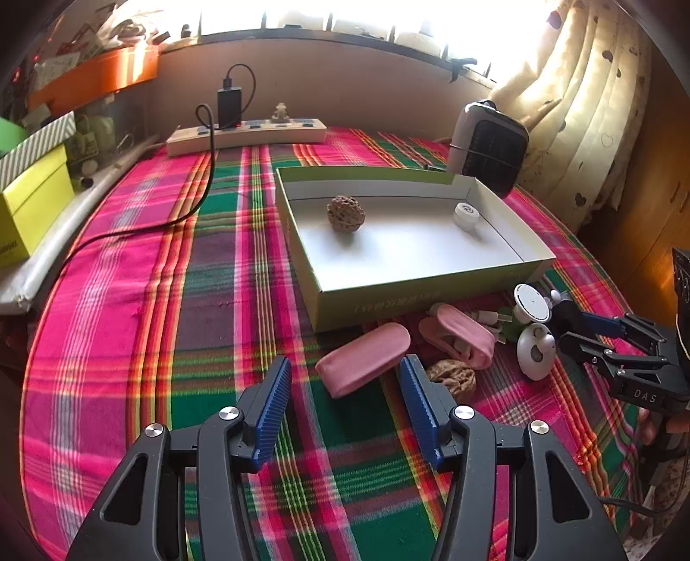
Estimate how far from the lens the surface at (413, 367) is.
10.1 centimeters
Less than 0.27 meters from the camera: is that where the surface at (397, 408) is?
yes
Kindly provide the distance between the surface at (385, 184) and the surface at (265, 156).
17.3 centimeters
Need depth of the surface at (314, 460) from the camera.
10.4 centimeters
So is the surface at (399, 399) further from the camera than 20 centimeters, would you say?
no
